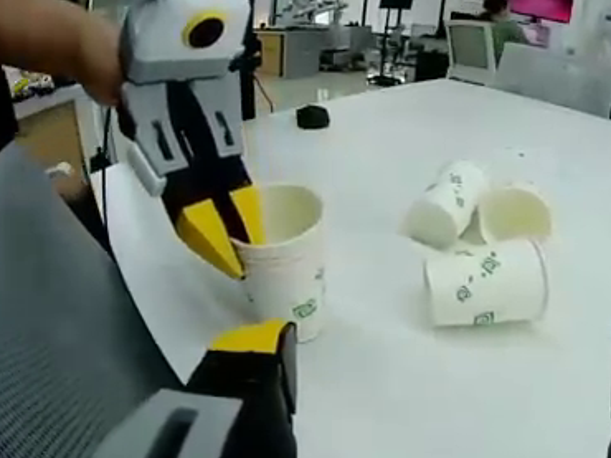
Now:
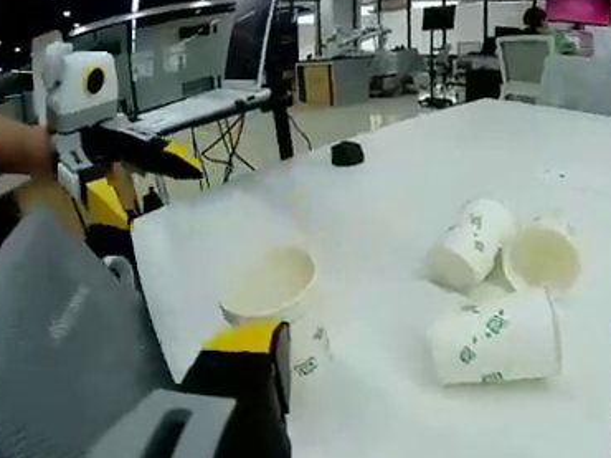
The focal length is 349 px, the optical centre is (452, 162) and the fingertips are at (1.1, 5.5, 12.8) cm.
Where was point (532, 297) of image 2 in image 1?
[519, 243]
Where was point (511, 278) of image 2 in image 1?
[484, 234]
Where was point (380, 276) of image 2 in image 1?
[359, 230]
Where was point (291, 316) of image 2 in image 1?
[295, 254]
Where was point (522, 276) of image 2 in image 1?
[496, 234]
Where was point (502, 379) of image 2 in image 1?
[492, 320]
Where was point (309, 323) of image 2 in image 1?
[311, 264]
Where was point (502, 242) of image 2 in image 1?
[479, 200]
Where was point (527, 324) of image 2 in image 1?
[516, 268]
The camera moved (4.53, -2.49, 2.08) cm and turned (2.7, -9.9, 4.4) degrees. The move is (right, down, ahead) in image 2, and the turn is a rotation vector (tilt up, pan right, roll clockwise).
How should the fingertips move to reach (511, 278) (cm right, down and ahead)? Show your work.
Match in image 1: (484, 234)
Lens distortion: small
Without the rotation = (484, 234) rotated by (-2.7, 9.9, -4.4) degrees = (554, 249)
Parallax in x = 554 − 511 = 43 px
Pixels from centre = 554 − 452 = 102 px
Depth = (focal length × move right − pixels from centre × move ahead) ÷ parallax = (349 × 4.53 − 102 × 2.08) ÷ 43 = (1580.97 − 212.16) ÷ 43 = 1368.81 ÷ 43 = 31.8 cm
Right of the camera ≈ 5.7 cm
Down from the camera ≈ 11.2 cm
Offset = (right, down, depth) − fingertips = (5.7, 11.2, 31.8) − (1.1, 5.5, 12.8) = (4.6, 5.7, 19.0) cm
Is that point where the fingertips would close? no
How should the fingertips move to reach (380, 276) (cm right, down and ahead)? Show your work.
Match in image 1: (359, 230)
Lens distortion: small
Without the rotation = (359, 230) rotated by (-2.7, 9.9, -4.4) degrees = (427, 250)
Parallax in x = 427 − 380 = 47 px
Pixels from centre = 427 − 452 = -25 px
Depth = (focal length × move right − pixels from centre × move ahead) ÷ parallax = (349 × 4.53 − (-25) × 2.08) ÷ 47 = (1580.97 − (-52)) ÷ 47 = 1632.97 ÷ 47 = 34.7 cm
Right of the camera ≈ -7.5 cm
Down from the camera ≈ 12.0 cm
Offset = (right, down, depth) − fingertips = (-7.5, 12.0, 34.7) − (1.1, 5.5, 12.8) = (-8.6, 6.5, 21.9) cm
Is that point where the fingertips would close? no
